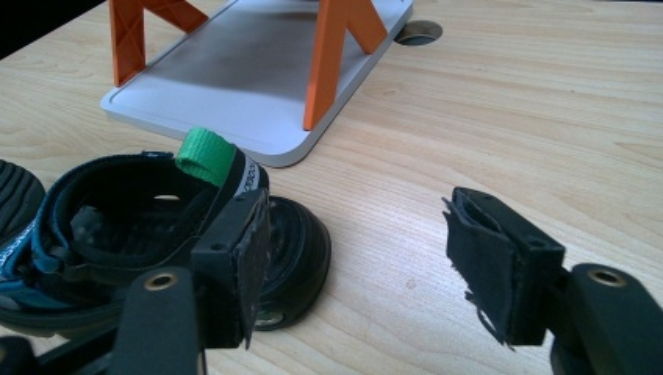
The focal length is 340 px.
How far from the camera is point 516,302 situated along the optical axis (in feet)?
0.24

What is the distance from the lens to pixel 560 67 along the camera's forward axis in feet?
0.87

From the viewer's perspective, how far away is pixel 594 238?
17.7 cm

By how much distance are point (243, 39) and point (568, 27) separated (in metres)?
0.31

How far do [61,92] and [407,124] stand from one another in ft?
1.31

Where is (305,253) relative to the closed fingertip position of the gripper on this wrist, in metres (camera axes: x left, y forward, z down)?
(0.021, 0.055, 0.026)

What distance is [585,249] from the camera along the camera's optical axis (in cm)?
17.4

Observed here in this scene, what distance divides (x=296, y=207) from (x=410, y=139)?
0.11 meters

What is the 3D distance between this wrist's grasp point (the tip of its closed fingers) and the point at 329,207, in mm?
108

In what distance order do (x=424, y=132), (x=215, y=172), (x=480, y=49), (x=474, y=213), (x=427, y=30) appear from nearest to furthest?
1. (x=474, y=213)
2. (x=215, y=172)
3. (x=424, y=132)
4. (x=480, y=49)
5. (x=427, y=30)

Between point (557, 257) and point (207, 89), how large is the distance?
316mm

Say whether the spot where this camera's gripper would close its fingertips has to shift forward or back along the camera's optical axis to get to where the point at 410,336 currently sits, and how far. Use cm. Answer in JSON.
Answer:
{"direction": "forward", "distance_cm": 5.1}

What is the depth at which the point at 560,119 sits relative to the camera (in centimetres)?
23.2

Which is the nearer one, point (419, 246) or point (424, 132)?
point (419, 246)

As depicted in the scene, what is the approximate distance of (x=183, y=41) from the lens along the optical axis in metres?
0.39

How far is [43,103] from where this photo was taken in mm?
380

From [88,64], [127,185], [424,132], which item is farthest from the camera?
[88,64]

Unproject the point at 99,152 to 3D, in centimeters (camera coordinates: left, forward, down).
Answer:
(20.7, 30.2, -3.1)

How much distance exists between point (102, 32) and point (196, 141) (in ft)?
1.65

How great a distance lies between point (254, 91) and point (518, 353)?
265mm

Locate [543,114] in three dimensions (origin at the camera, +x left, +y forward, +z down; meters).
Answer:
(-0.149, 0.237, -0.051)

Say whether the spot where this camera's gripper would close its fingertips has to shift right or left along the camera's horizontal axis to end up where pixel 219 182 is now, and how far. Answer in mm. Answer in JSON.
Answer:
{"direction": "left", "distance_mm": 52}

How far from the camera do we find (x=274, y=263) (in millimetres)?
166

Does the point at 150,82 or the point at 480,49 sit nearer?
the point at 480,49

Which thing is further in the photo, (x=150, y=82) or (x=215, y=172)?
(x=150, y=82)

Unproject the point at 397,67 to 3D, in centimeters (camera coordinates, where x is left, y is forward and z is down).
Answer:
(-6.0, 30.3, -10.7)

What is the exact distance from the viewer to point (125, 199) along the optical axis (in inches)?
7.75
